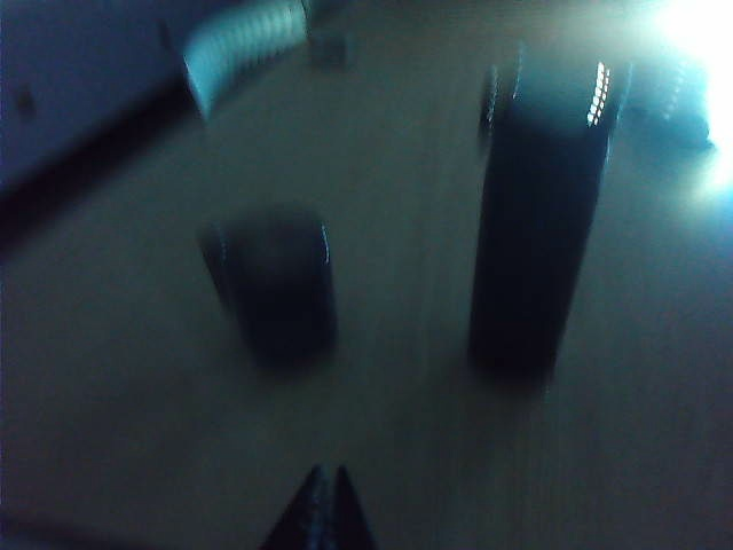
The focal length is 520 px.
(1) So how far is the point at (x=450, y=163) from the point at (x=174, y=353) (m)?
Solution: 0.386
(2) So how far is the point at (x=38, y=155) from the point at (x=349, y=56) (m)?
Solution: 1.876
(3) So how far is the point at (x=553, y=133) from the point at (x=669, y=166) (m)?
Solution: 0.409
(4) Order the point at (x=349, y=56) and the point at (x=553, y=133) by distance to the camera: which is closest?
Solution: point at (x=553, y=133)
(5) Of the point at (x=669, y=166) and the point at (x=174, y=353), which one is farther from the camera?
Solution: point at (x=669, y=166)
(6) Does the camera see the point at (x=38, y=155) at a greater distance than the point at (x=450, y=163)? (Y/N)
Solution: Y.
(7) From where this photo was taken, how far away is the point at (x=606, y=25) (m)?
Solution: 1.015
